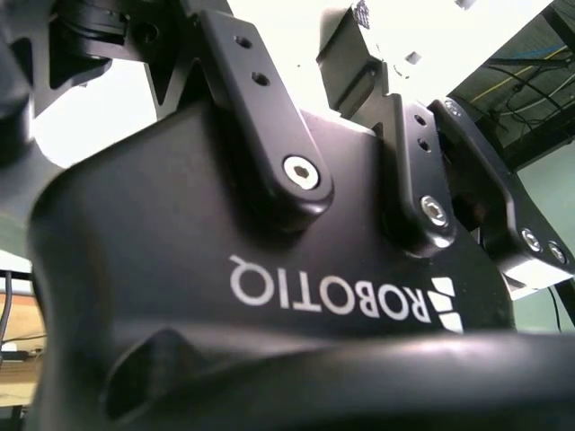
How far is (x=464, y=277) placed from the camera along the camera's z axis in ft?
0.30

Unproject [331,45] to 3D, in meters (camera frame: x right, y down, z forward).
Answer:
(0.022, -0.080, 0.167)

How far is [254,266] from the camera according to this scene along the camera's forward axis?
0.217 ft

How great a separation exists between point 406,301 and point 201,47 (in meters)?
0.08

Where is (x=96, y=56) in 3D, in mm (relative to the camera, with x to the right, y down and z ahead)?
(-61, -51, 114)

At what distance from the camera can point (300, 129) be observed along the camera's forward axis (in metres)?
0.08

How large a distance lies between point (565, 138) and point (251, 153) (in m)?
1.25

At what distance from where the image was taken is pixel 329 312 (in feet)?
0.22

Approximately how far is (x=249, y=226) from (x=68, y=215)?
31 millimetres

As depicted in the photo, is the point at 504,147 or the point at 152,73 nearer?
the point at 152,73

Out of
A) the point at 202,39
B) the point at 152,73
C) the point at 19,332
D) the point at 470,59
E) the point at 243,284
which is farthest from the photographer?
the point at 19,332

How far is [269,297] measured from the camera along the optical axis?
6.4 centimetres

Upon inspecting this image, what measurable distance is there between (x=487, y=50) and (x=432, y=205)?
0.470 ft

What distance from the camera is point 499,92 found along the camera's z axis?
115.7 cm

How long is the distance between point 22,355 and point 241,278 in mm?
1571

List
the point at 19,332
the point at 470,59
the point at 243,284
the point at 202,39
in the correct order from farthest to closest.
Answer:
the point at 19,332, the point at 470,59, the point at 202,39, the point at 243,284

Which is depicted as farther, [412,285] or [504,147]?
[504,147]

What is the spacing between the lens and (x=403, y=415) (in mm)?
51

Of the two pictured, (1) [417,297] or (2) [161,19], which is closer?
(1) [417,297]

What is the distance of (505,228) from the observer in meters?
0.11

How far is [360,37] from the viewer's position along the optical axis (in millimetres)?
148

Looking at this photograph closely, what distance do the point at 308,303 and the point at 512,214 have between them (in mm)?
81

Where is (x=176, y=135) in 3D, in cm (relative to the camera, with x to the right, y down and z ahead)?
(-2.3, -1.7, 7.5)
